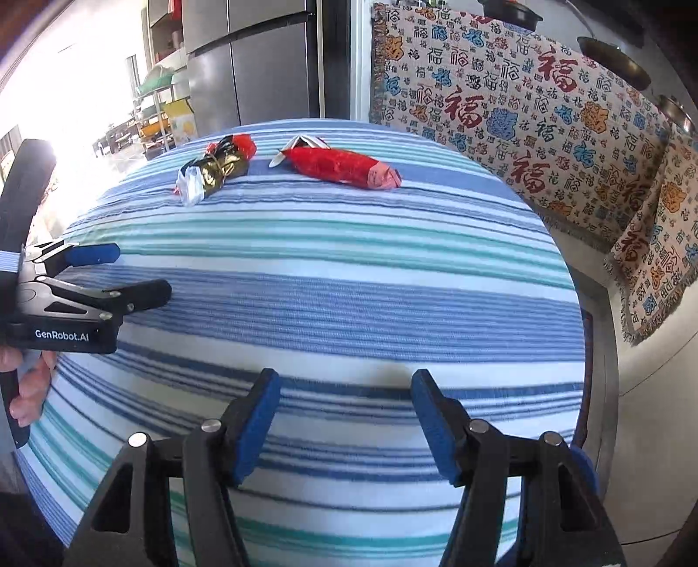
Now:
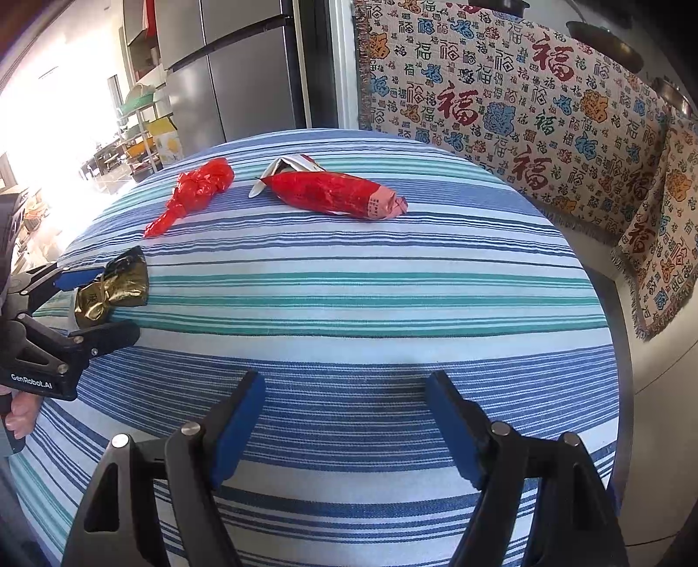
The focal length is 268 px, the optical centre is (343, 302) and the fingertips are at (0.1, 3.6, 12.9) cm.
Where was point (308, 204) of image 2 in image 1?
[319, 173]
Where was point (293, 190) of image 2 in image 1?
[308, 161]
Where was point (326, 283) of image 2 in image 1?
[328, 228]
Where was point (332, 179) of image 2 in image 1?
[340, 155]
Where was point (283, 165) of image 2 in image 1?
[300, 143]
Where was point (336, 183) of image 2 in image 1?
[343, 158]
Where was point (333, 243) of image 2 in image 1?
[337, 202]
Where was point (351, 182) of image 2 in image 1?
[355, 158]
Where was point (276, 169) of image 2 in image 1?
[295, 145]
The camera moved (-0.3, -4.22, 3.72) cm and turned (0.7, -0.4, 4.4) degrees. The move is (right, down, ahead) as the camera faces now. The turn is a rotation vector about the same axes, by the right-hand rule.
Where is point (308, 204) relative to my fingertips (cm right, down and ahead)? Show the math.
In image 1: (319, 173)
Lens distortion: too large to triangulate
Depth ≈ 20.6 cm
Right of the camera ≈ -2.9 cm
Down from the camera ≈ -8.0 cm
From the fingertips = (right, down, depth) - fingertips = (-2.9, -8.0, 20.6) - (0.1, 3.6, 12.9) = (-3.0, -11.6, 7.7) cm
Between the fingers? no
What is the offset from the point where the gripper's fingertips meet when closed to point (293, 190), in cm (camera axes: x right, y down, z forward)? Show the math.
In image 1: (308, 161)
Lens distortion: too large to triangulate
Depth ≈ 20.4 cm
Right of the camera ≈ -4.1 cm
Down from the camera ≈ -9.2 cm
From the fingertips = (right, down, depth) - fingertips = (-4.1, -9.2, 20.4) - (0.1, 3.6, 12.9) = (-4.2, -12.8, 7.5) cm
Between the fingers? no
